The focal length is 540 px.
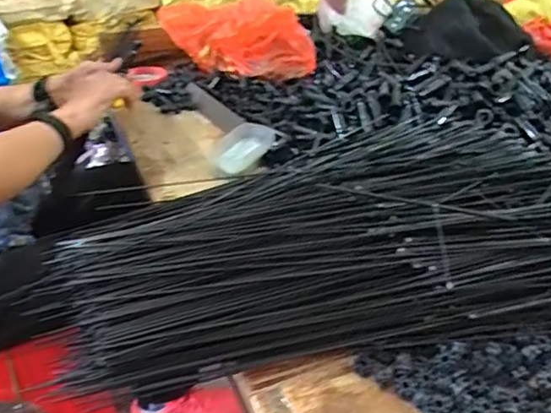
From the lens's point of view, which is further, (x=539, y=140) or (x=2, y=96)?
(x=2, y=96)

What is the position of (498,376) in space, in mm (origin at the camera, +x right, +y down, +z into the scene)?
(203, 155, 489)

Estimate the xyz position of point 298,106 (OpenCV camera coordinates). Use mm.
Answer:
(41, -178, 952)

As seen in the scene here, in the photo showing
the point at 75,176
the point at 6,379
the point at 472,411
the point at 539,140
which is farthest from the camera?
the point at 75,176

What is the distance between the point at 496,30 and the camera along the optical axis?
1.104 metres

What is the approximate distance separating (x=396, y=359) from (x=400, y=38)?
33.87 inches

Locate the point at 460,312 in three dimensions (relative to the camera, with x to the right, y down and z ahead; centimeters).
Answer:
(17.6, 10.1, 51.1)

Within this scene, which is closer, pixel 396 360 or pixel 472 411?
pixel 472 411

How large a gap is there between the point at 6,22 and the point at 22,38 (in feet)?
0.328

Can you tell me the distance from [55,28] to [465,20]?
1820mm

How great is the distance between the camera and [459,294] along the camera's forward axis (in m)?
0.510

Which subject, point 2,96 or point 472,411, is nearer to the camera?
point 472,411

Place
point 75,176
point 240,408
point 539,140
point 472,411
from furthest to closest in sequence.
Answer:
point 240,408 → point 75,176 → point 539,140 → point 472,411

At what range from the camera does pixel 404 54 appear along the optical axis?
3.825 feet

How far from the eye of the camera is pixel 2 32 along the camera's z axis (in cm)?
204.4

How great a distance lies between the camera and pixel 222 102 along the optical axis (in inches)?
40.86

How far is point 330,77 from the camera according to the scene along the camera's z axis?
105.3cm

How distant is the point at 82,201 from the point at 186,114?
258 millimetres

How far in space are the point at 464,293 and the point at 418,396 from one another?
0.353 feet

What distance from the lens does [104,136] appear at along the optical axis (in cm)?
122.6

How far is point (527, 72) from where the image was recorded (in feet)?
3.262

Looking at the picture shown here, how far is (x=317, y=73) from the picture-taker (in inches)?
42.76

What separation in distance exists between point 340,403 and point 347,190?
0.226 metres
